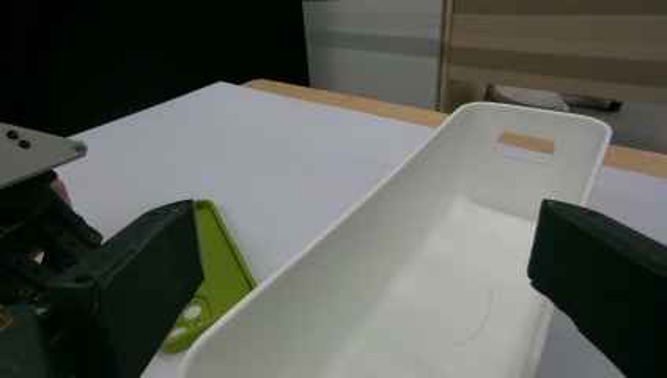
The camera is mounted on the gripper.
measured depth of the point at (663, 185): 12 in.
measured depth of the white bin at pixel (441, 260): 10 in.
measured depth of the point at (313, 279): 6 in.
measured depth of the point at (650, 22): 40 in.
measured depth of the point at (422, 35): 56 in.
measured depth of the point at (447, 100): 62 in.
